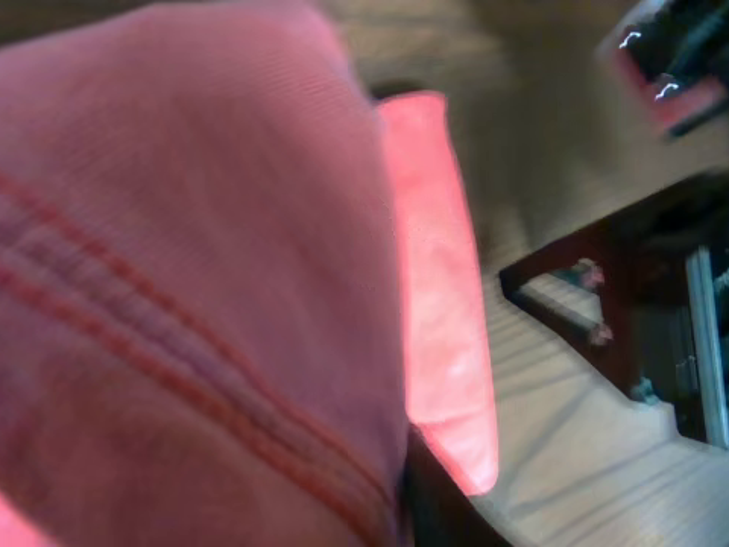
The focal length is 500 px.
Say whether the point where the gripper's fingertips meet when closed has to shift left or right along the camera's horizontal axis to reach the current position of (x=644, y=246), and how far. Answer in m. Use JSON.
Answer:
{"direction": "right", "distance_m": 0.084}

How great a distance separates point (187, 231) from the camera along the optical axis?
0.148m

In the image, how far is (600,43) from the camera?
0.270m

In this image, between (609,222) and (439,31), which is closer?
(609,222)

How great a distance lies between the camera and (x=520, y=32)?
24.7 centimetres

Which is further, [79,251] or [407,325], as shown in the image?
[407,325]

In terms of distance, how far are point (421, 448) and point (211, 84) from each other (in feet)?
0.456

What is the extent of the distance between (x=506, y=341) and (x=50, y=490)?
0.665 ft

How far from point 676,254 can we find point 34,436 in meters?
0.179

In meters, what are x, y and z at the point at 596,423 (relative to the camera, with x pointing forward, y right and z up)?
(0.285, 0.133, -0.086)

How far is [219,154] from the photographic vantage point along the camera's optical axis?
0.529 ft

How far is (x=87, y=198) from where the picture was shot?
5.50 inches

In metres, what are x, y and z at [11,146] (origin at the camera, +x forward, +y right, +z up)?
(0.137, -0.101, 0.036)

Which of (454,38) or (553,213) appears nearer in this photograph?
(454,38)

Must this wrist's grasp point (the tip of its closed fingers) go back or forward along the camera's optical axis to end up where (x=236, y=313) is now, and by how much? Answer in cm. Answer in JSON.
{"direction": "forward", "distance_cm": 4.4}

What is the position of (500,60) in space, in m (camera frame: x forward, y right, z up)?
(0.243, 0.066, 0.105)

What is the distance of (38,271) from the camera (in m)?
0.129

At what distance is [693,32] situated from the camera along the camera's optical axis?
0.449ft

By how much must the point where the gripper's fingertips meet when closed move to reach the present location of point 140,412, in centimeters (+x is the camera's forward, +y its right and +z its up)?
(2.6, -5.3, -0.1)

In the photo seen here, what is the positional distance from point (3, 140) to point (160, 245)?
53 millimetres

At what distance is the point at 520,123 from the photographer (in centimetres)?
25.0

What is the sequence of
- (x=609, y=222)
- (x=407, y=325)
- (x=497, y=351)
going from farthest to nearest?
(x=497, y=351), (x=407, y=325), (x=609, y=222)

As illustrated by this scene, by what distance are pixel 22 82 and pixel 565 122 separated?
242mm

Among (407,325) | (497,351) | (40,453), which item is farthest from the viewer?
(497,351)

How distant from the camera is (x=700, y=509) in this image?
330 millimetres

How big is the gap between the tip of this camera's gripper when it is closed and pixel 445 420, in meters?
0.144

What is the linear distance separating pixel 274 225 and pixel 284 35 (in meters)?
0.082
